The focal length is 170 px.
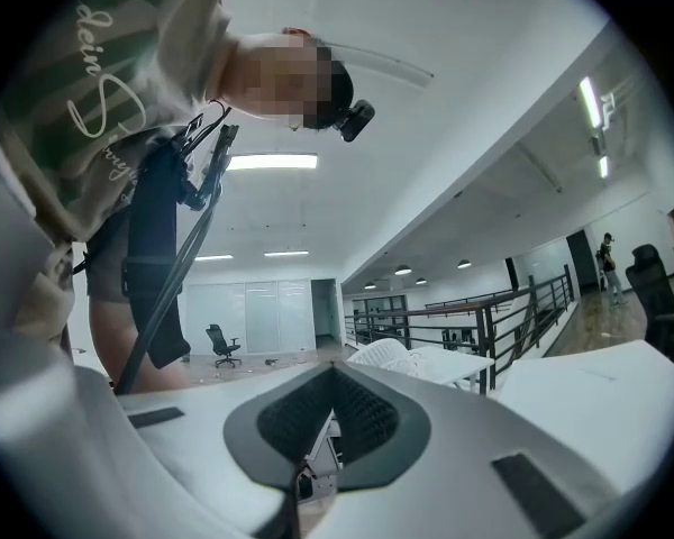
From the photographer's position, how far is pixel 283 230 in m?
4.72

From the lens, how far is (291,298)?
206.34 inches

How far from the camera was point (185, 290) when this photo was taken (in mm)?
4432

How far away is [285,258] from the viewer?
552.1 cm

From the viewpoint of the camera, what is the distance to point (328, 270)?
5745 millimetres

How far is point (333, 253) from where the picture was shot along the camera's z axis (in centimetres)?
586.7

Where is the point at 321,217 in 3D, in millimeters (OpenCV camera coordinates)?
(-387, -1349, 4241)

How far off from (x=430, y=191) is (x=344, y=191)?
2.04m

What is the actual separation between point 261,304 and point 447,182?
5.35m

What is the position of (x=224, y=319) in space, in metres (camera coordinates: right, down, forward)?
(-3.516, 1.552, 4.541)

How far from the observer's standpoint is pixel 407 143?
1897mm

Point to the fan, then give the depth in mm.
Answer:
[384, 353], 258 mm

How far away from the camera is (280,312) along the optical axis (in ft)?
16.52

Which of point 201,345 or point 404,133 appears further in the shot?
point 201,345

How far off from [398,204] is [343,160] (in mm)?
1223

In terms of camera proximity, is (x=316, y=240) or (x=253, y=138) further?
(x=316, y=240)

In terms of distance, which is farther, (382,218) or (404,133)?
(382,218)

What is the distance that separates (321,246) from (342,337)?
3.09m
